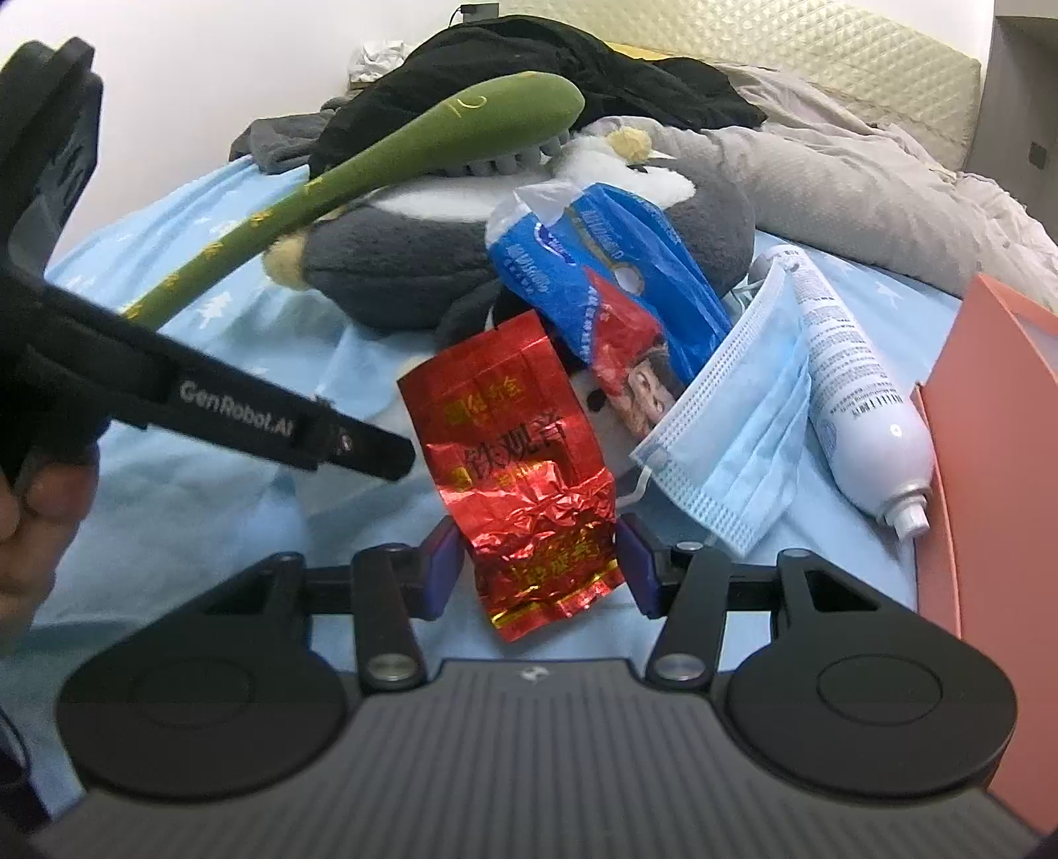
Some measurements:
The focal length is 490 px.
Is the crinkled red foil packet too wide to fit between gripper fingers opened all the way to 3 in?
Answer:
no
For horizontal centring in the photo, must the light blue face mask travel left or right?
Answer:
left
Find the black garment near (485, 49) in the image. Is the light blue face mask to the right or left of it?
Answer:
right
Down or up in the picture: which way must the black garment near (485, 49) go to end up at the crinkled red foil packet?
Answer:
down
